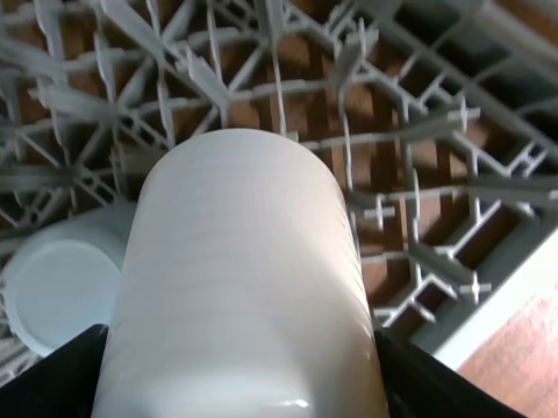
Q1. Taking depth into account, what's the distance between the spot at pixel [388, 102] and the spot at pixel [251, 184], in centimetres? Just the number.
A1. 17.9

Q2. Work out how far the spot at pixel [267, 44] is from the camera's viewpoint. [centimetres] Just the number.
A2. 24.1

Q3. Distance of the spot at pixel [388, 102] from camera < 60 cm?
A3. Yes.

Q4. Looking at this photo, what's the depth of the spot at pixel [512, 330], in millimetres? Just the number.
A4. 270

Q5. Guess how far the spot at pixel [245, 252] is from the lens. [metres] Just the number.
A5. 0.087

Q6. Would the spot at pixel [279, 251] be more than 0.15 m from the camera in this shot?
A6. No.

